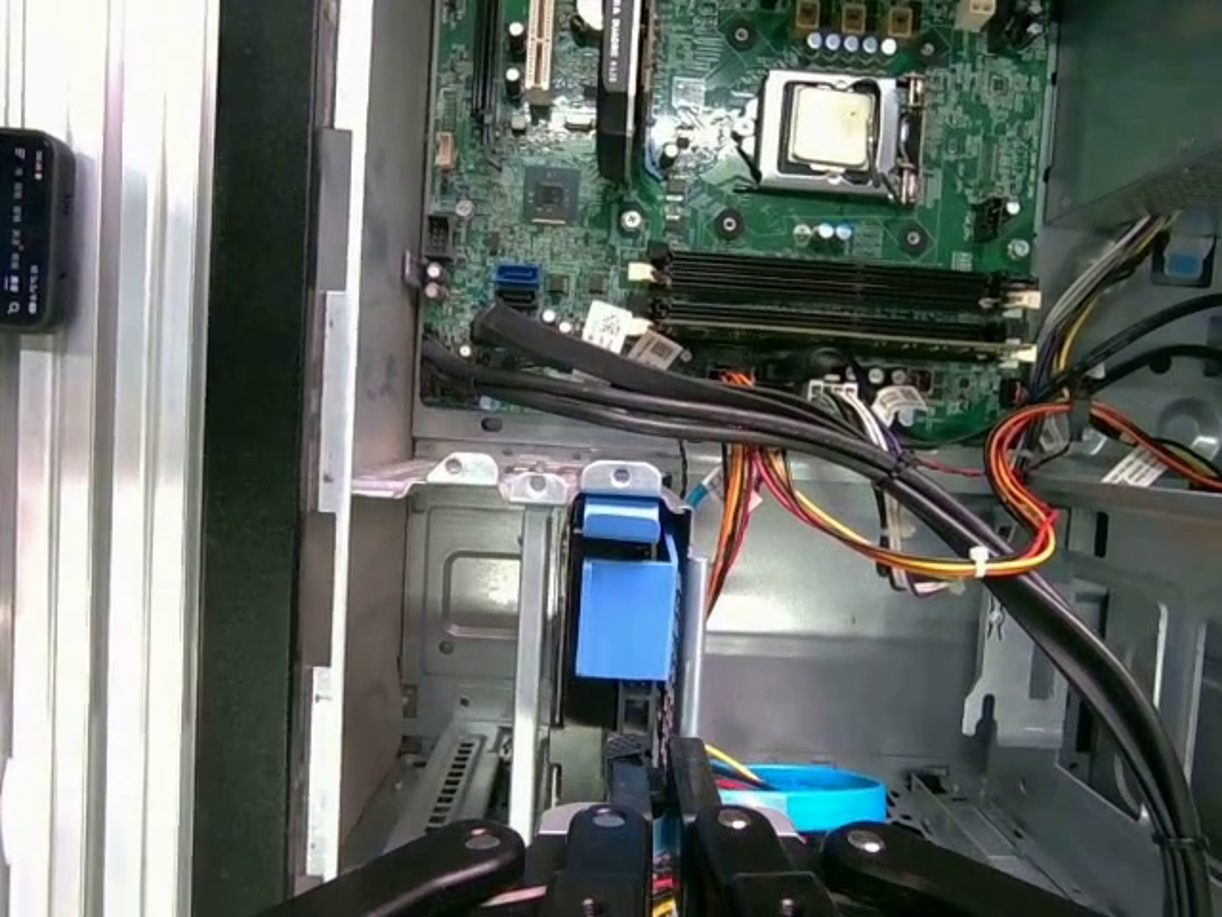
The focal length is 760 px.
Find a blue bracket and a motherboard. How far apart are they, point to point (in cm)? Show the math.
Blue bracket: pixel (631, 597), depth ≈ 16.5 cm
Motherboard: pixel (783, 191), depth ≈ 29.9 cm
Offset in the image plane ≈ 15.2 cm
Depth offset = 29.9 - 16.5 = 13.4 cm
Straight-line distance = √(offset in the image plane² + depth offset²) = √(15.2² + 13.4²) = 20.3 cm
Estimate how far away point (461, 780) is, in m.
0.269
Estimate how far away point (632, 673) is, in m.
0.165
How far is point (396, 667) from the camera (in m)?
0.298
